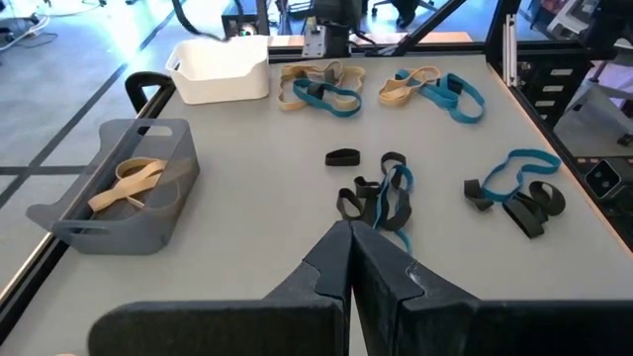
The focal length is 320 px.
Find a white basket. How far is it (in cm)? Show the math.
Location: (219, 82)
Edges: (169, 73), (267, 67)
Span in the image = √((267 - 169)² + (73 - 67)²) = 98 px
Physical span ≈ 18.5 cm
Distance from the camera = focal length · physical span / span in the image = 320 · 18.5 / 98 = 60.4 cm
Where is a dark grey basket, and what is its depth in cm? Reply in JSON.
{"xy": [126, 230], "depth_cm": 36.5}
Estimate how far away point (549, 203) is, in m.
0.419
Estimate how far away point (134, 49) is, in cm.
294.6
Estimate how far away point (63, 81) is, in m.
2.564
